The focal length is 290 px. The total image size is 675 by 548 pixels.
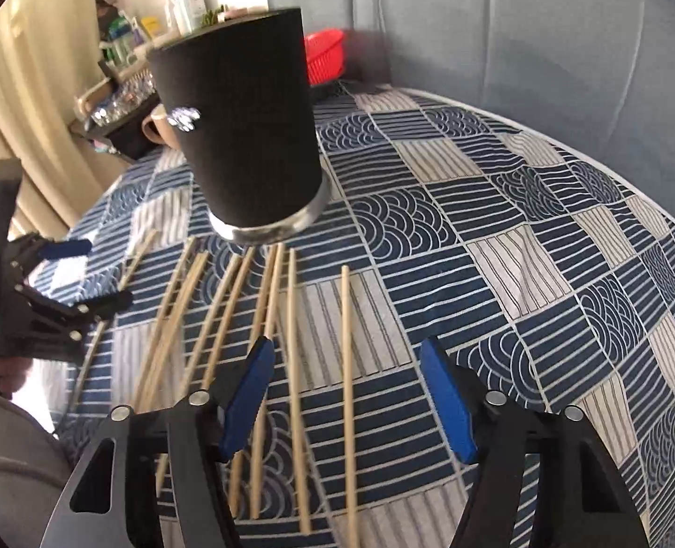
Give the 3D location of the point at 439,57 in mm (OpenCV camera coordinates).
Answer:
(140, -300, 298)

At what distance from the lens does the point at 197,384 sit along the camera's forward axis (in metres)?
0.164

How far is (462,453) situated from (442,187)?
0.757ft

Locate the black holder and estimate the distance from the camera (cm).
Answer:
(241,145), 15.9 cm

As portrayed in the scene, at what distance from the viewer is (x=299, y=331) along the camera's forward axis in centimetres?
18.1

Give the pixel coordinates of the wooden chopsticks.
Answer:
[270,332]

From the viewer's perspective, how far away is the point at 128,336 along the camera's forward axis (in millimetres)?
185

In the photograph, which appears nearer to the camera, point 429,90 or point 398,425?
point 398,425

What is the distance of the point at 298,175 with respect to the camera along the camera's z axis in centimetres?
20.2

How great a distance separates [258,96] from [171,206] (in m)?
0.177

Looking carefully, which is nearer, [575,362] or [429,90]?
[575,362]

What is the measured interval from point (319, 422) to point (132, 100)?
1.647 ft

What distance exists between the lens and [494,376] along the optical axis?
0.496 feet

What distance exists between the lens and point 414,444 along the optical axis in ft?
0.448

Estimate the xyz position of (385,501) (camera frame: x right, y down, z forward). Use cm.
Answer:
(2.5, 12.4, 11.9)

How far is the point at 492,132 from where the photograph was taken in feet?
0.986

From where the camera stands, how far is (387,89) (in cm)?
38.1

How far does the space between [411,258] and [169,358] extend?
190 millimetres

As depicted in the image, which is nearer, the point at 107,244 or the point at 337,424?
the point at 337,424
